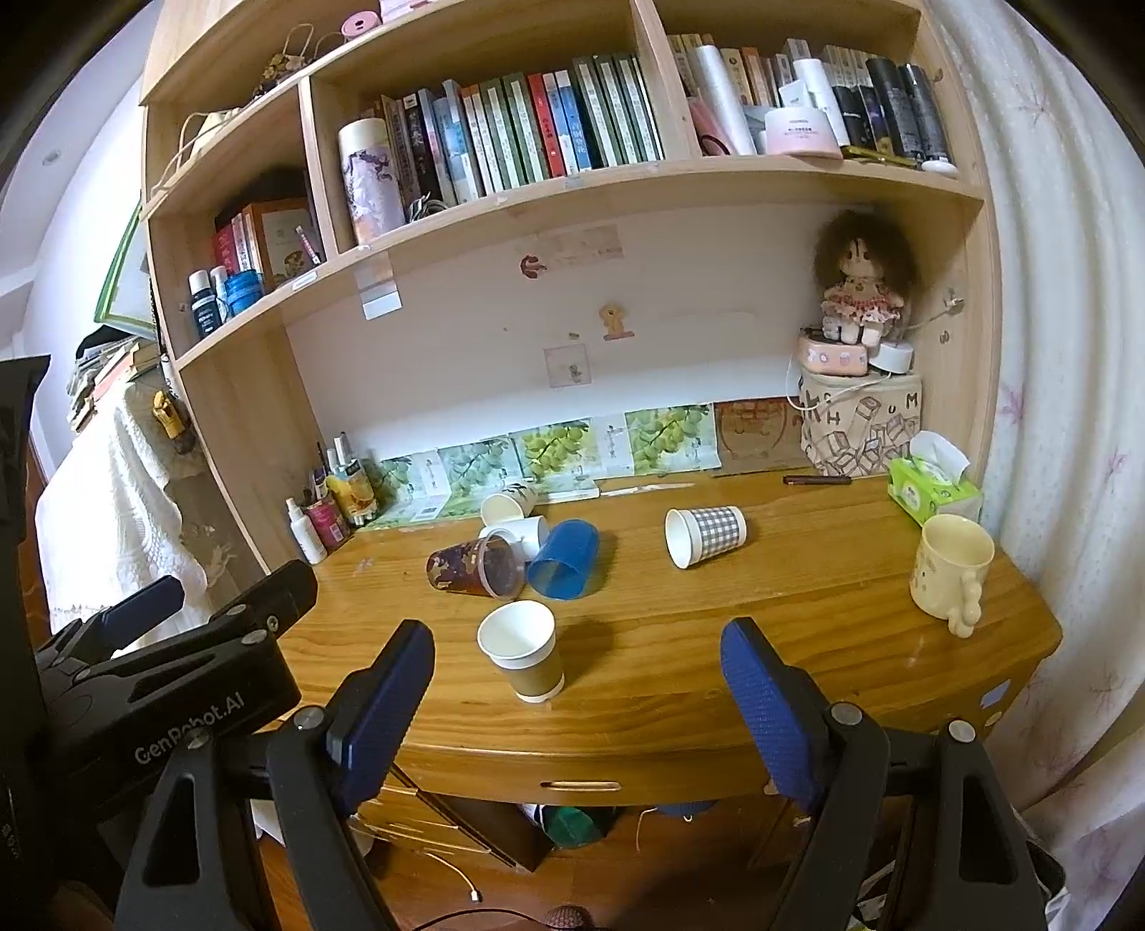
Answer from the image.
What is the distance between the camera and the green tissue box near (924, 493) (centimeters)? 44.8 cm.
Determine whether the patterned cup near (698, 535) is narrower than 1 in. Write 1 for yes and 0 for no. 0
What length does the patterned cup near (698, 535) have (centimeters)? 10.2 cm.
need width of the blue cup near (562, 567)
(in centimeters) 6.6 cm.
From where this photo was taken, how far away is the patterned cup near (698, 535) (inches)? 19.6 in.
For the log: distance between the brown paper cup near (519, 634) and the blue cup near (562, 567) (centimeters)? 14.5 cm.
